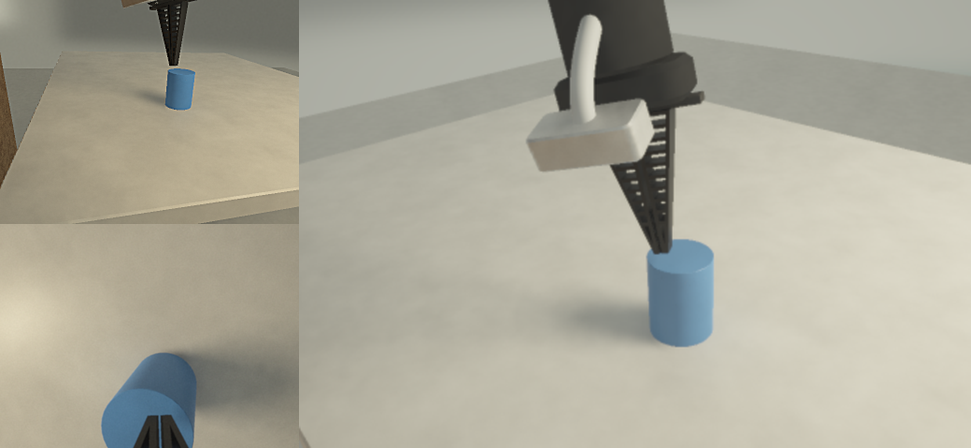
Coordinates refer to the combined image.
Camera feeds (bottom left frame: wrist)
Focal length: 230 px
lens-to-cylinder at (151, 396) distance ... 5 inches
true distance pixel (220, 374) to the cylinder at (151, 396) ... 3 inches
pixel (288, 388) depth (from camera) ... 7 inches
range to pixel (220, 374) ... 7 inches
nearer item, pixel (206, 415) vs pixel (48, 443) ... pixel (206, 415)
